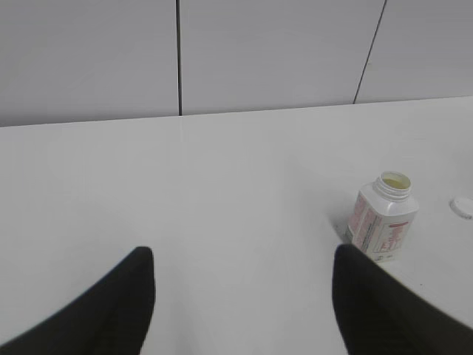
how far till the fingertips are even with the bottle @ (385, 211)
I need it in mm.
255 mm
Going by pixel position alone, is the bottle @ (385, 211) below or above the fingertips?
Above
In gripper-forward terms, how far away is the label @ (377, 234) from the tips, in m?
0.262 m
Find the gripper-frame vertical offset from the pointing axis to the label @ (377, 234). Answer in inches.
Down: 5.8 in
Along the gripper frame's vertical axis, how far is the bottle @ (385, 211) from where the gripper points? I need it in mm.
Down: 113 mm
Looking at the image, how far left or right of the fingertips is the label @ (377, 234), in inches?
Right: 6.1 in
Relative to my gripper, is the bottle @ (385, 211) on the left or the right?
Right
